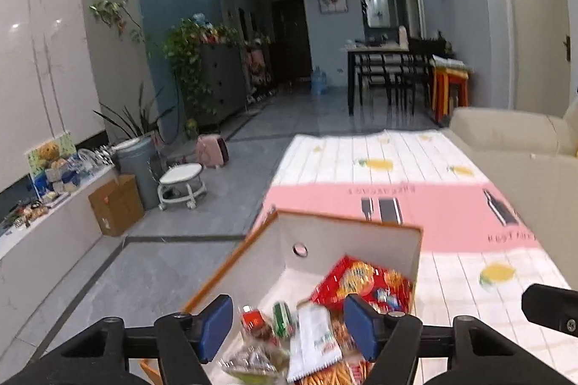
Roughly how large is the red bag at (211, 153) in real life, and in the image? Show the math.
Real span: about 22.3 cm
Opposite edges: (211, 134), (212, 166)
Span in pixels = sqrt((212 - 211)^2 + (166 - 134)^2) = 32 px
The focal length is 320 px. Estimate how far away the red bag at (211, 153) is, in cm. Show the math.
Depth = focal length * real span / span in pixels = 320 * 22.3 / 32 = 223.0 cm
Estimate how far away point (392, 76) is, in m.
3.651
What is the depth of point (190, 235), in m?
1.418
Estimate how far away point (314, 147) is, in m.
1.040
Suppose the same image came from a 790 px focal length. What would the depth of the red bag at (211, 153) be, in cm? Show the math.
Depth = focal length * real span / span in pixels = 790 * 22.3 / 32 = 550.5 cm
